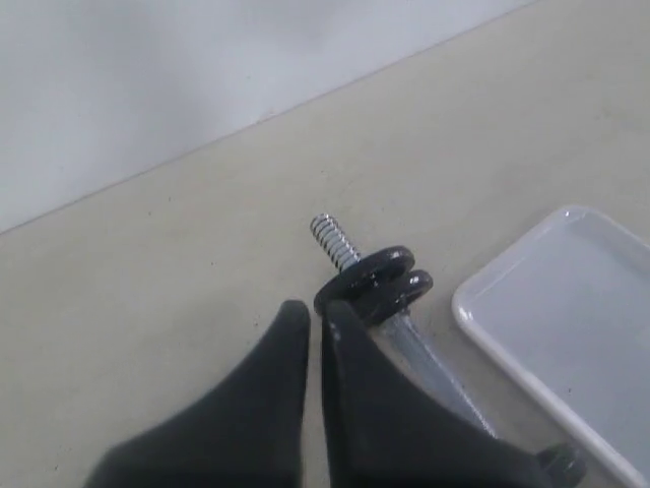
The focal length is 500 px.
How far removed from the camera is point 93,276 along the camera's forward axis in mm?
500

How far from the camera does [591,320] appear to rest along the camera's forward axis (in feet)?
1.38

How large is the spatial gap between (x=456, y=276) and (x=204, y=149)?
324 mm

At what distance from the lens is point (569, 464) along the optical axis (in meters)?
0.31

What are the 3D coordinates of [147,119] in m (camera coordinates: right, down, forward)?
(-0.189, -0.109, 0.543)

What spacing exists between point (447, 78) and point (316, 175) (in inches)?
8.87

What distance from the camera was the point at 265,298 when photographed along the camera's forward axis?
1.530 feet

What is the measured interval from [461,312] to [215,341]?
0.712ft

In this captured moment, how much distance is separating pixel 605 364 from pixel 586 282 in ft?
0.24

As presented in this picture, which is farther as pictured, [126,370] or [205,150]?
[205,150]

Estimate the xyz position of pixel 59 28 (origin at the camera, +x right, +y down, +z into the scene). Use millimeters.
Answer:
(-227, -165, 435)

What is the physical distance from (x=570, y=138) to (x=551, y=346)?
255mm

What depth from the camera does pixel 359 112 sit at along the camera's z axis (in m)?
0.62

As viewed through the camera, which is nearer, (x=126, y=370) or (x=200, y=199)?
(x=126, y=370)

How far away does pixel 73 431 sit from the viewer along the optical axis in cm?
41.1

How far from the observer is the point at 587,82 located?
608 mm

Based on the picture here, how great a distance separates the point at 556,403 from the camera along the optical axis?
382 mm

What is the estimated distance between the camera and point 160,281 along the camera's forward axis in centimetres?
48.9

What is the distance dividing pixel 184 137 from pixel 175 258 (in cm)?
15.7

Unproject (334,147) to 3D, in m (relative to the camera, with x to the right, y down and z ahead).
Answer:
(0.014, -0.085, 0.586)
